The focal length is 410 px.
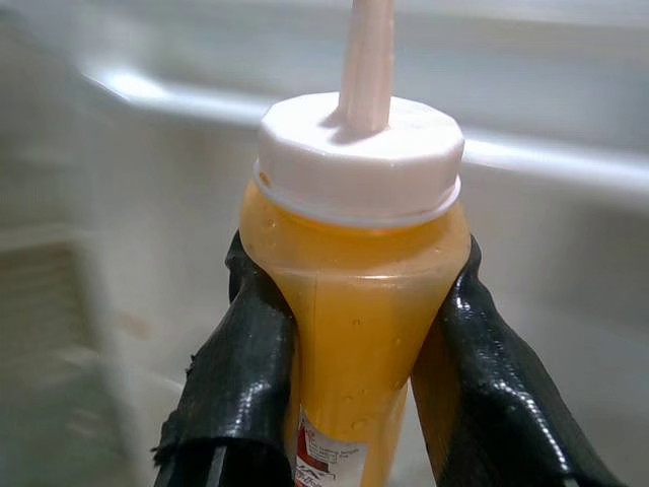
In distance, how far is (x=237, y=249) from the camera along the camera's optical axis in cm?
7.5

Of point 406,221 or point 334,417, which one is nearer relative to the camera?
point 406,221

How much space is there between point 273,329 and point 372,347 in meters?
0.019

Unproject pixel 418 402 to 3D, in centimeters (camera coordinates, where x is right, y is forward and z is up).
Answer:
(2.0, 8.5, -3.4)

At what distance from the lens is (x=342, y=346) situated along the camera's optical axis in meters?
0.069

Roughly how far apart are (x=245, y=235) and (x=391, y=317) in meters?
0.028

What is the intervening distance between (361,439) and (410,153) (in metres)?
0.065

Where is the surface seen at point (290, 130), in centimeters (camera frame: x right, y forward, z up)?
(-0.5, 6.2, 1.6)

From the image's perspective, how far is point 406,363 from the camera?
0.249ft

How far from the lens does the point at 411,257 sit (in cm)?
6.3

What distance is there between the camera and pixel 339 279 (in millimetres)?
61

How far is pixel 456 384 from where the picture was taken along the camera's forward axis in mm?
61

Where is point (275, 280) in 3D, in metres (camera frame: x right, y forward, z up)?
(-0.008, 0.066, -0.007)

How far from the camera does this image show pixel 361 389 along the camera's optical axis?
0.077 meters

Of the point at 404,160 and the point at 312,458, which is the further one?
the point at 312,458

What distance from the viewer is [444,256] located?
0.219 feet

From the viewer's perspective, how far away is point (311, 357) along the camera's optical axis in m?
0.071

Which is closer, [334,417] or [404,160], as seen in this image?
[404,160]

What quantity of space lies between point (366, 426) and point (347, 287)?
4.1cm

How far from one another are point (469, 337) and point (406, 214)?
21mm

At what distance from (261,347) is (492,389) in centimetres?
3.3
